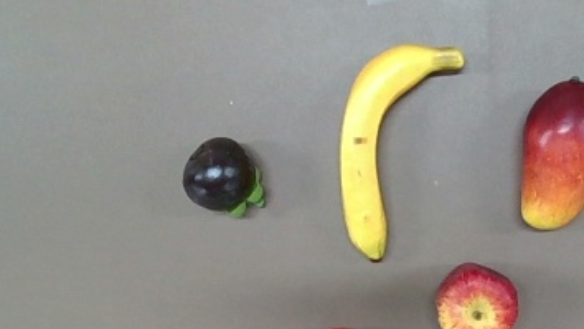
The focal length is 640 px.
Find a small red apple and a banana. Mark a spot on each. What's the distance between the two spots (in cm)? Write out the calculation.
Small red apple: pixel (475, 295), depth ~ 51.7 cm
Banana: pixel (401, 66), depth ~ 52.1 cm
Gap in the image plane ~ 19.4 cm
Depth gap = 52.1 - 51.7 = 0.4 cm
Distance = sqrt(gap in the image plane**2 + depth gap**2) = sqrt(19.4**2 + 0.4**2) = 19.4 cm
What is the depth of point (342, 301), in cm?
59.4
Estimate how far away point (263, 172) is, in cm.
57.8
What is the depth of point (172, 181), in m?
0.586
